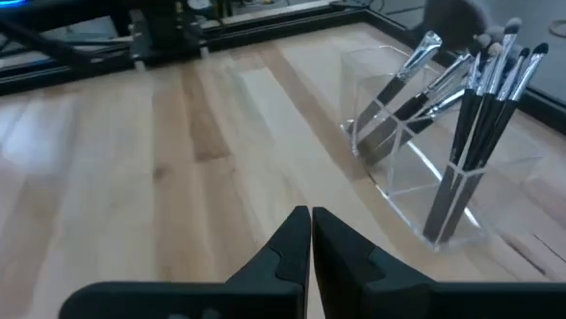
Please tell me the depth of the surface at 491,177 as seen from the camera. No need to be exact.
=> About 22cm
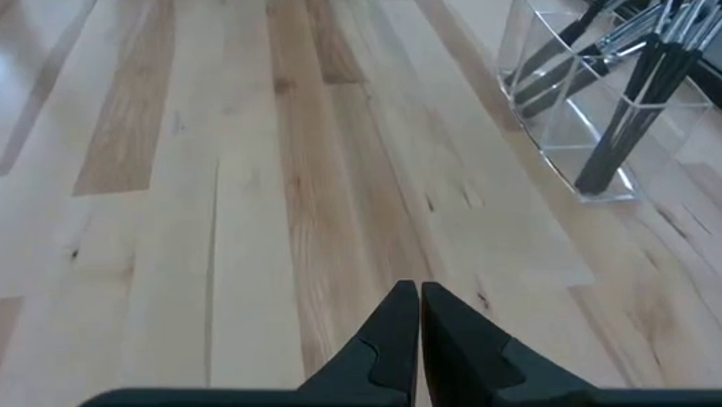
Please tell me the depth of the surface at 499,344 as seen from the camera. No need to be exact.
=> About 7cm
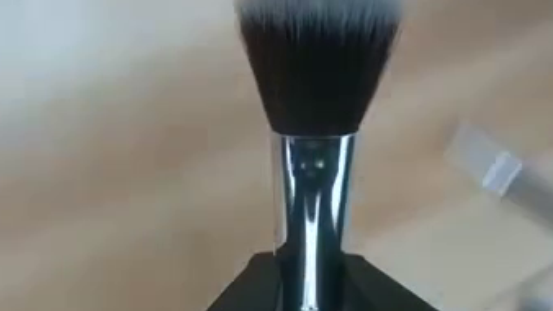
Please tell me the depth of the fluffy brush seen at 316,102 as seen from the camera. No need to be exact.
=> About 9cm
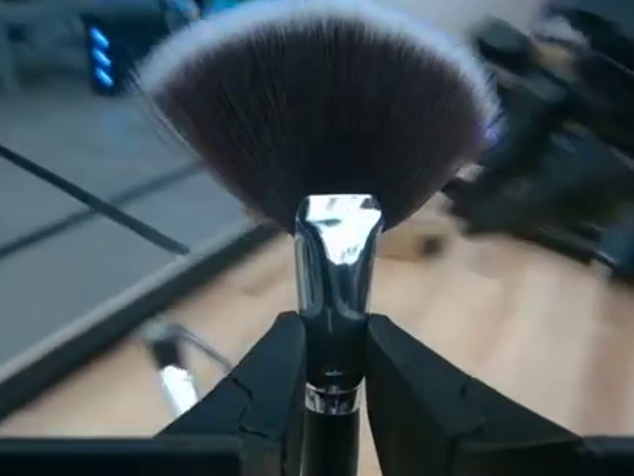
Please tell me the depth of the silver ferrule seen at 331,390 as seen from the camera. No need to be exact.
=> About 10cm
